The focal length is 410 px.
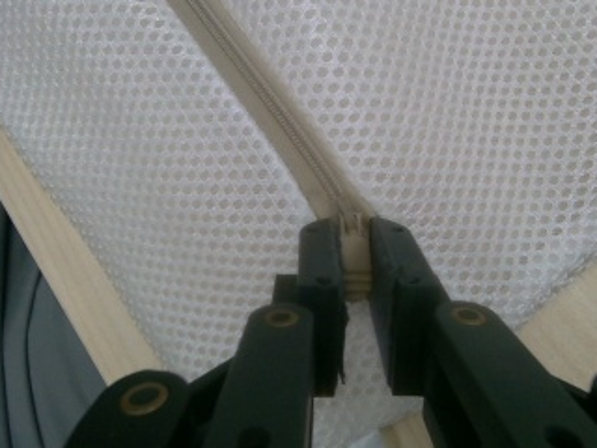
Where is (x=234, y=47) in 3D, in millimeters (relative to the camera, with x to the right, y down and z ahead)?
(-18, -51, 117)

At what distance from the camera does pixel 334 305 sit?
0.243 feet

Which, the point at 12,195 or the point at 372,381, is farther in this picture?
the point at 12,195

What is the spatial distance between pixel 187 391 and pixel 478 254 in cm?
7.7

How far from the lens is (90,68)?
124 millimetres

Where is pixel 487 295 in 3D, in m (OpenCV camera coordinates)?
(0.049, 0.019, 0.102)

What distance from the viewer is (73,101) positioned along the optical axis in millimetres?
129

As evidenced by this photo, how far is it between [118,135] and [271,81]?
48 millimetres

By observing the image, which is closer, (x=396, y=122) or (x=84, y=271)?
(x=396, y=122)

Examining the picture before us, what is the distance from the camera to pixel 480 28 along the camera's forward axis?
0.129 meters

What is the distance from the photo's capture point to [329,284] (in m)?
0.074

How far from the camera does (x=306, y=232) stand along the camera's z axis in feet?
0.303

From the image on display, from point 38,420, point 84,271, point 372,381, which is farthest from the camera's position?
point 38,420

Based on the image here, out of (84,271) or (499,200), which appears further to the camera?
(84,271)

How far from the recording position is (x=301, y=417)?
5.0 centimetres

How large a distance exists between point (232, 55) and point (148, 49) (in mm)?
24

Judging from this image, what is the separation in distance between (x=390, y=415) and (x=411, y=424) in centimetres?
1.5

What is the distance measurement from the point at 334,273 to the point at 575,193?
89 millimetres

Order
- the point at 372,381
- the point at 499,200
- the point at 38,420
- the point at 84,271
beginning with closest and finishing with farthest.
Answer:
1. the point at 372,381
2. the point at 499,200
3. the point at 84,271
4. the point at 38,420

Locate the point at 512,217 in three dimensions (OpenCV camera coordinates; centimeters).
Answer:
(6.5, -0.2, 12.0)

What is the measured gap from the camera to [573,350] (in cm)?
11.9

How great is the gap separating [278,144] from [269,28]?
0.039m

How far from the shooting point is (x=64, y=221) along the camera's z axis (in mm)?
161
